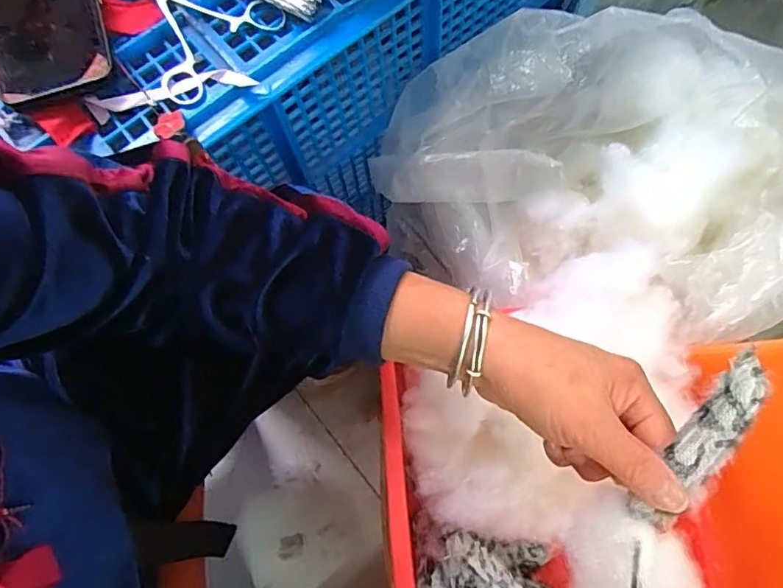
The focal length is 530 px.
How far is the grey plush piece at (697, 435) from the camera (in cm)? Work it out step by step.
Edges: (762, 365), (647, 522)
Actual size ≈ 10.1 cm
Apparent size = √((762 − 647)² + (522 − 365)²) = 195 px
Depth = focal length × actual size / apparent size = 530 × 10.1 / 195 = 27.5 cm
